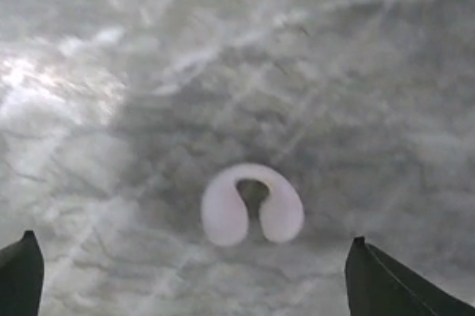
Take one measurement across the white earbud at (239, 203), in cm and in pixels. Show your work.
True size ≈ 2.9 cm
Endpoints: (200, 206), (299, 201)
Size in pixels = √((299 - 200)² + (206 - 201)²) = 99 px
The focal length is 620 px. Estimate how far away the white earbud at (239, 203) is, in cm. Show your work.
Distance from the camera = focal length × true size / size in pixels = 620 × 2.9 / 99 = 18.2 cm
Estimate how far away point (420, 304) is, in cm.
10.1
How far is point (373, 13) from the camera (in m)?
0.155
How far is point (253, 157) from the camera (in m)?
0.174
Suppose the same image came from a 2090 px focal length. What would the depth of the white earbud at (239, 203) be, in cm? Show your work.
Distance from the camera = focal length × true size / size in pixels = 2090 × 2.9 / 99 = 61.2 cm
